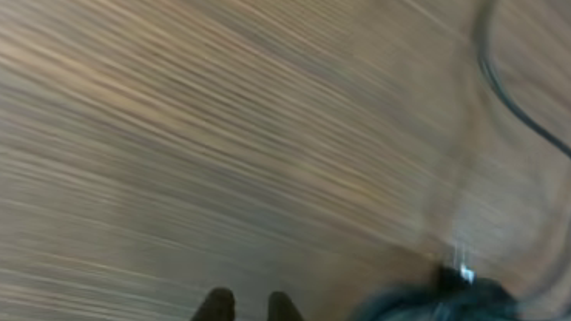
What's the as-the-crow-flies distance from the point at 184,2 to the point at 287,173?
(A) 4.3 cm
(B) 8.2 cm
(C) 15.7 cm
(D) 2.2 cm
Answer: B
Need to know if the point at 82,64 is further from the camera than the point at 227,128.
(A) Yes
(B) No
Answer: B
Say how far the point at 68,253 is from the point at 286,127.
(A) 4.7 cm
(B) 9.7 cm
Answer: B
How distant is the point at 227,128 from the point at 23,50?
(A) 3.7 cm
(B) 1.8 cm
(C) 7.8 cm
Answer: C
Is the point at 184,2 nearer the camera than the point at 23,50, or is it the reverse?
(A) the point at 184,2
(B) the point at 23,50
Answer: B
